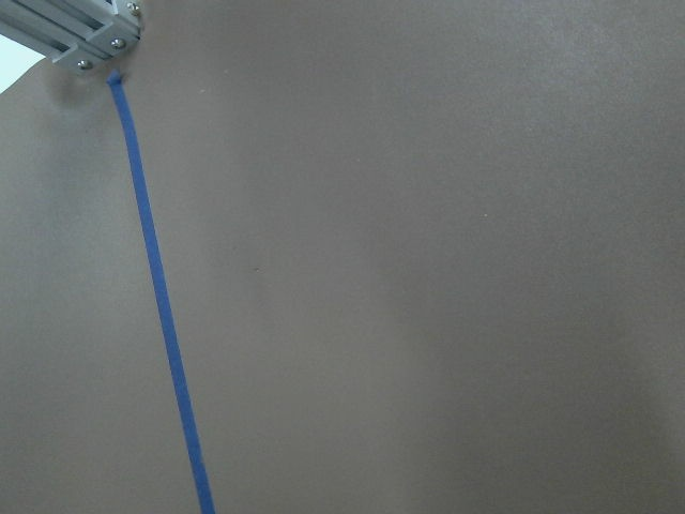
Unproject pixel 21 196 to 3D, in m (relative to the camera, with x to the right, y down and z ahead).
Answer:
(-0.256, -0.047, 0.393)

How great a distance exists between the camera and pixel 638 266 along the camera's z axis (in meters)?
0.230

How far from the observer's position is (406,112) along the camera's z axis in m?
0.278

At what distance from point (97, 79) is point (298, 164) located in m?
0.186

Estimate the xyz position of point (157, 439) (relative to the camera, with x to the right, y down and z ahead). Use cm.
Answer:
(-12.2, 12.2, 32.5)

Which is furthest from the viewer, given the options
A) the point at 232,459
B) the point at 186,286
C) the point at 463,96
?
the point at 186,286

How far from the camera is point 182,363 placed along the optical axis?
32.3cm

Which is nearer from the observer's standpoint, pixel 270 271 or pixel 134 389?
pixel 270 271

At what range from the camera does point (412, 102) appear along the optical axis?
0.277 metres

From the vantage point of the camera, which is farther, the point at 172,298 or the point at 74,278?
the point at 74,278

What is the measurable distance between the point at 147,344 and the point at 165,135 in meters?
0.144

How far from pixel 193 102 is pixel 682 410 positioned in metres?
0.328

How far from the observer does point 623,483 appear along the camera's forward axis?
0.742 ft

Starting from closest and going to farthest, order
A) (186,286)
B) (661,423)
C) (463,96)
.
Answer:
(661,423) < (463,96) < (186,286)

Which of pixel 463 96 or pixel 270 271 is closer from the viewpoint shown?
pixel 463 96

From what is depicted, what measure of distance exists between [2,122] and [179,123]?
0.186 meters

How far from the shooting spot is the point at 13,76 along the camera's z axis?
41.0cm

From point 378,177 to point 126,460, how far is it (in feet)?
0.832

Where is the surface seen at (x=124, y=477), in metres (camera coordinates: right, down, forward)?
(-0.148, 0.150, 0.334)

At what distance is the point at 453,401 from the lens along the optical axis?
25.7cm

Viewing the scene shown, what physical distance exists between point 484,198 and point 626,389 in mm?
113

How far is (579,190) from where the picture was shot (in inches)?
9.54

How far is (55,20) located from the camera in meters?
0.314
